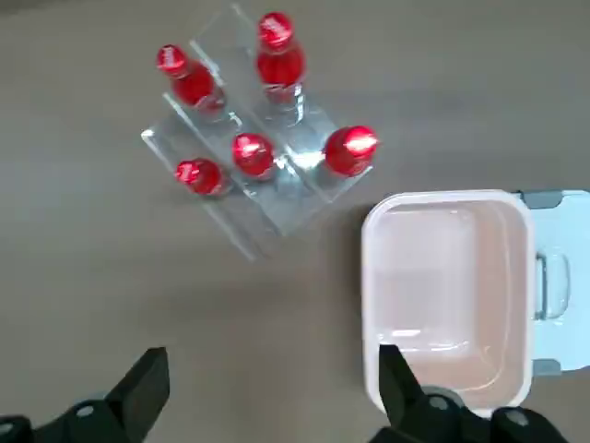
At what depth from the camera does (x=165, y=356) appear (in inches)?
5.55

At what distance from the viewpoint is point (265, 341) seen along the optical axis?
25.93 inches

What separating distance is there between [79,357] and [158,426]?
0.198 metres

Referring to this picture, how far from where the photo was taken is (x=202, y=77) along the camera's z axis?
0.415 meters

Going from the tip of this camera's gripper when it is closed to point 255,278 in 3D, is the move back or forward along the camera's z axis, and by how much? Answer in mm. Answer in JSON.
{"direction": "forward", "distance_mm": 493}

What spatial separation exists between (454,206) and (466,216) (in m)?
0.030

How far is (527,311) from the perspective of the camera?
505 mm

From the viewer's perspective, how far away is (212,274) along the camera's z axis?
0.650m

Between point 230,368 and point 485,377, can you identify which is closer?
point 485,377

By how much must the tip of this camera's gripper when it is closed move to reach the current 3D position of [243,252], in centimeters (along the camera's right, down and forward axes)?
(-8.6, -0.2, 49.0)

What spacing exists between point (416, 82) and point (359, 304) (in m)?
0.402

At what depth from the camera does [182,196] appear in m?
0.638

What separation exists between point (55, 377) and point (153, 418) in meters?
0.721

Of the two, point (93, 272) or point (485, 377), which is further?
point (93, 272)

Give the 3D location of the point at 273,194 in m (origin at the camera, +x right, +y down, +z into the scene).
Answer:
(-0.041, -0.051, 0.635)

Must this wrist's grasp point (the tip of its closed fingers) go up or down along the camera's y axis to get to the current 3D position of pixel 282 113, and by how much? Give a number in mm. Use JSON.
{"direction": "up", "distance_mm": 245}

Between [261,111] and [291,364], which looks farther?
[291,364]

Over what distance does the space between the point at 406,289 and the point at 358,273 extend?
0.090 m

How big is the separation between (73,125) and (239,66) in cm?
31.4

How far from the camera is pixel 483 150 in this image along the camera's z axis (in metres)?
0.620

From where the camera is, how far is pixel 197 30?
61.2 cm

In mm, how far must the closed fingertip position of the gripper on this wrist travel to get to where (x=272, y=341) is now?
529

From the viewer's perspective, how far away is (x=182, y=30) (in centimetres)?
61.3

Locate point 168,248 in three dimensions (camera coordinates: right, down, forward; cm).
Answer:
(-23.2, 4.7, 64.7)

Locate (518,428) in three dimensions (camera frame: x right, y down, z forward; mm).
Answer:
(53, 49, 85)
